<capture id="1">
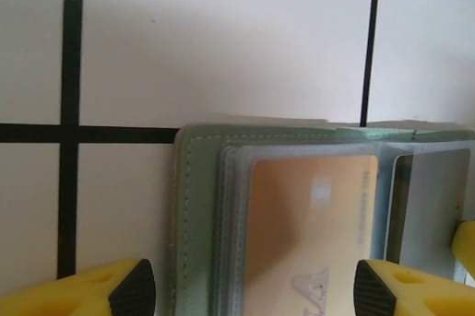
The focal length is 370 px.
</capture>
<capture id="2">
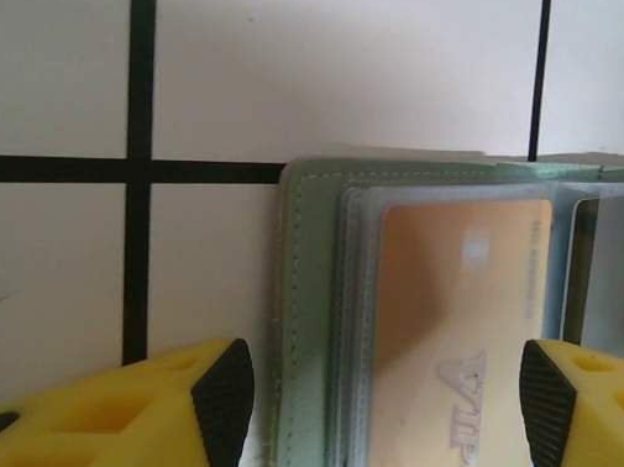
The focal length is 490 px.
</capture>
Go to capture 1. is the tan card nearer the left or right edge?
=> right
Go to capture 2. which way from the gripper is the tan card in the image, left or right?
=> right
